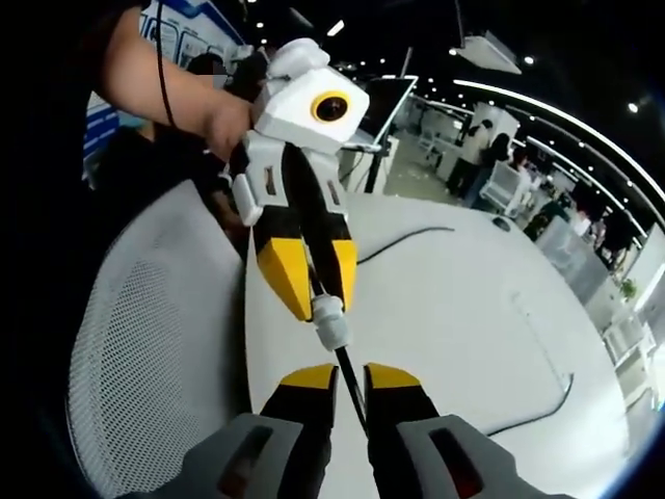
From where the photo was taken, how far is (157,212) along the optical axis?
0.183 metres

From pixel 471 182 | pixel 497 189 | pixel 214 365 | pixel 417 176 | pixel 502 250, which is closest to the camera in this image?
pixel 214 365

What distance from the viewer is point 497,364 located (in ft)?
0.926

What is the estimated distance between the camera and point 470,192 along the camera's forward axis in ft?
9.127

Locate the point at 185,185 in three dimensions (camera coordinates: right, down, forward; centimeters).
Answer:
(-20.9, -9.7, 22.8)

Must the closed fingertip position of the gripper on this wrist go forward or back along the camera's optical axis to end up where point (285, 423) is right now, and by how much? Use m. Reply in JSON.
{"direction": "back", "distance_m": 0.075}

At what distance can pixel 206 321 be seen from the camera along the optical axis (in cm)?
23.3

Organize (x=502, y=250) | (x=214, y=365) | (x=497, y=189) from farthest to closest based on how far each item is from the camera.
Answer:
1. (x=497, y=189)
2. (x=502, y=250)
3. (x=214, y=365)

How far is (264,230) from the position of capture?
0.114 meters

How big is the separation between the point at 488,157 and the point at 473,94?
9.733 ft

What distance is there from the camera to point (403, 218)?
57.9cm

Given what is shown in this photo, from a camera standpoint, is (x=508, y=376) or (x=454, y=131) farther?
(x=454, y=131)

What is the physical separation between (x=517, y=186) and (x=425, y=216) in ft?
7.737

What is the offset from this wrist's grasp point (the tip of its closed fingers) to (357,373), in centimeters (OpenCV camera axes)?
(1.6, 8.3, 12.4)

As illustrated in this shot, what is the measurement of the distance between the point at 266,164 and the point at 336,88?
7.0 centimetres

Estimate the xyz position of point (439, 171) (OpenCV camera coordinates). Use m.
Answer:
(1.925, -1.734, 3.822)

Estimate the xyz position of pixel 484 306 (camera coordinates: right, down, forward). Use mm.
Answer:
(302, 101, 388)

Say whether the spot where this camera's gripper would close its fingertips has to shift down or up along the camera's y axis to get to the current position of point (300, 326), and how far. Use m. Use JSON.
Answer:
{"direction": "down", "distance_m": 0.031}

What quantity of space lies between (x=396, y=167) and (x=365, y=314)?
150.00 inches

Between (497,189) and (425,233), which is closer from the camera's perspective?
(425,233)

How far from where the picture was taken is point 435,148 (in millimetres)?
4024

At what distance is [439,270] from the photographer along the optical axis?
1.450 feet

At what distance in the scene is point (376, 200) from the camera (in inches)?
24.90

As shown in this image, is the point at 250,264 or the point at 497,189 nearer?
the point at 250,264

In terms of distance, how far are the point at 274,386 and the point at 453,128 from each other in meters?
5.470

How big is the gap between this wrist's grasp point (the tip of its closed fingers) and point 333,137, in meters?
0.156

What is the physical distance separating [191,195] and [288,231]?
224mm
